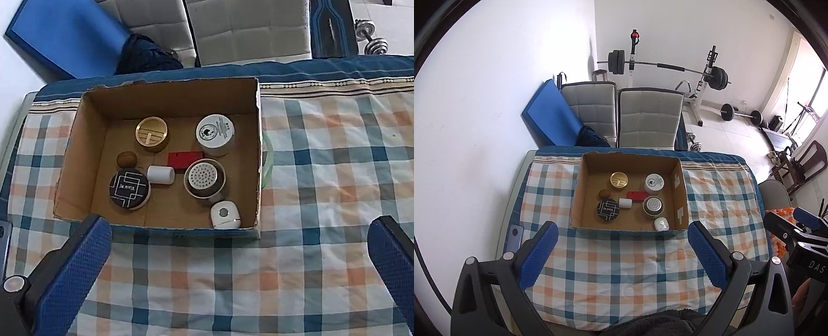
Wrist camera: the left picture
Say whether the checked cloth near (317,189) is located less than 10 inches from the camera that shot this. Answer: Nope.
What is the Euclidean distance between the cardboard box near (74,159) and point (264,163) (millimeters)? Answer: 348 millimeters.
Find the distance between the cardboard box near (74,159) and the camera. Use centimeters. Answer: 53.9 centimeters.
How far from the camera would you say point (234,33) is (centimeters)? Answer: 95.6 centimeters.
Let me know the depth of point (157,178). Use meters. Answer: 0.559 meters.
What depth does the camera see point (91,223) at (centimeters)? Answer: 10.9 centimeters.
